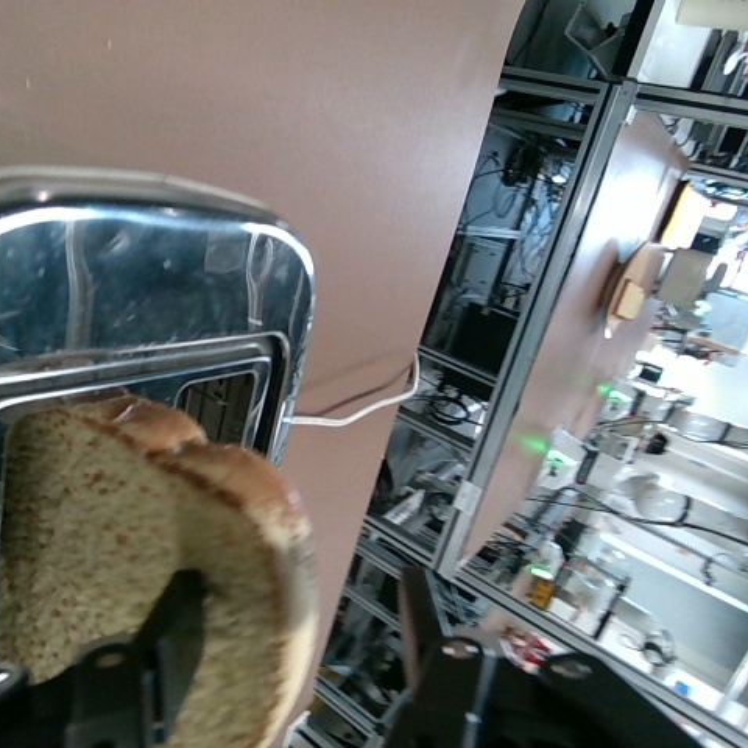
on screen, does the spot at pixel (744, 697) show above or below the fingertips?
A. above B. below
B
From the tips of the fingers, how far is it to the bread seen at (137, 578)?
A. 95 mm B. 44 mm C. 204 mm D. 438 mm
B
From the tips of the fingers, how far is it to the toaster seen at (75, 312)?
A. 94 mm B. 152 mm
A
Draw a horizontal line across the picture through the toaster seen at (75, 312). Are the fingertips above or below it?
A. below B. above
A
